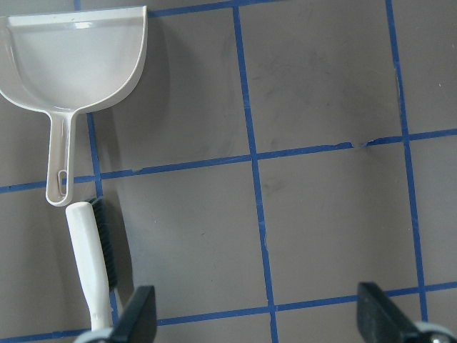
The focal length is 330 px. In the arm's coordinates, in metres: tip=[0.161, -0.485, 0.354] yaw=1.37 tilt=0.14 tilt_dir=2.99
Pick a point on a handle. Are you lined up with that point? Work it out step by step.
Handle: at (59, 192)
Spot straight below the gripper: (240, 218)
Gap right in the image ~ -0.253 m
Gap up in the image ~ 0.045 m
Image right, in the arm's axes = (cos(yaw), sin(yaw)) = (cos(1.37), sin(1.37)) = (0.199, 0.980)
Image up, in the arm's axes = (-sin(yaw), cos(yaw)) = (-0.980, 0.199)
Move = gap right * image right + gap up * image up = -0.253 * (0.199, 0.980) + 0.045 * (-0.980, 0.199) = (-0.094, -0.239) m
Goal = tip + move = (0.161, -0.485) + (-0.094, -0.239) = (0.067, -0.724) m
Length of the move = sqrt((-0.094)**2 + (-0.239)**2) = 0.257 m
Lined up (within 0.02 m)? 0.257 >= 0.02, so no
